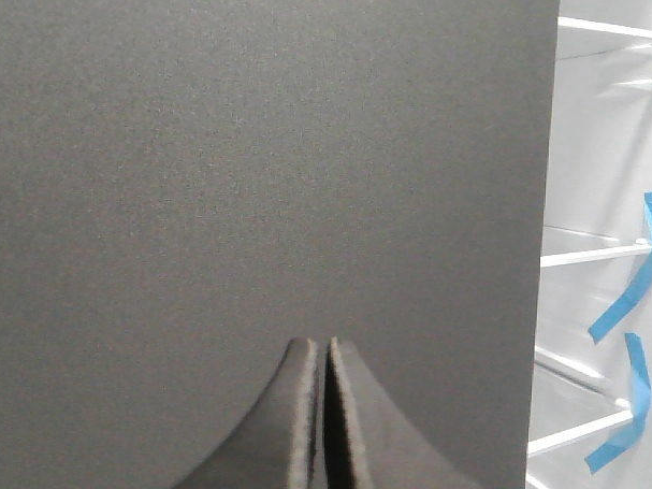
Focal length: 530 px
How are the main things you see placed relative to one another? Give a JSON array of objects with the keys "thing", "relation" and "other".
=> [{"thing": "blue strips", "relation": "on", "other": "white shelves"}, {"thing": "white shelves", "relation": "next to", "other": "dark grey panel"}]
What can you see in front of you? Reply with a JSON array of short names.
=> ["dark grey panel", "white shelves", "blue strips", "gripper fingers"]
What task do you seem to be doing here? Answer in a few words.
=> Possibly opening or closing a fridge door
i need the depth for the matte dark-grey panel near [259, 172]
No need to be exact. Use a full sentence.
=> The distance from the camera to the matte dark-grey panel near [259, 172] is 317 mm.
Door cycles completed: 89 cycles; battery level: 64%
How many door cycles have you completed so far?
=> I have completed 89 door cycles.
So is the point at [170, 138] further from the camera than 100 mm, would you say? Write 1 for yes and 0 for no.
=> 1
